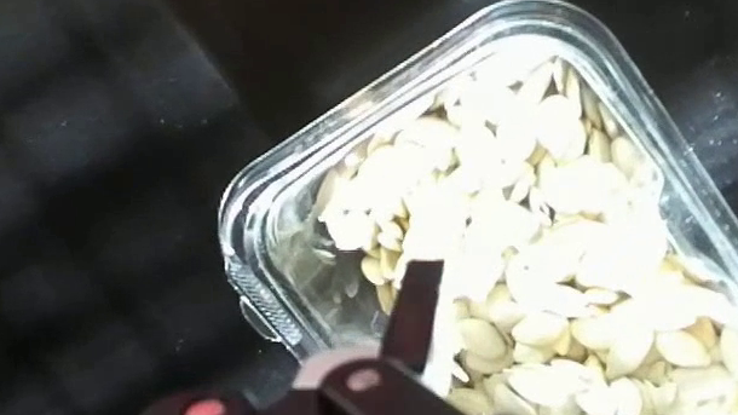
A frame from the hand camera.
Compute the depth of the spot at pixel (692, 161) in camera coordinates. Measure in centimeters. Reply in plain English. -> From where the picture was taken, the spot at pixel (692, 161) is about 31.9cm away.
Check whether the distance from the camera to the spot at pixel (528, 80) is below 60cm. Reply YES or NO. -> YES
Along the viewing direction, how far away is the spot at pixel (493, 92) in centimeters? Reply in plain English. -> From the viewpoint of this photo, the spot at pixel (493, 92) is 31.0cm away.
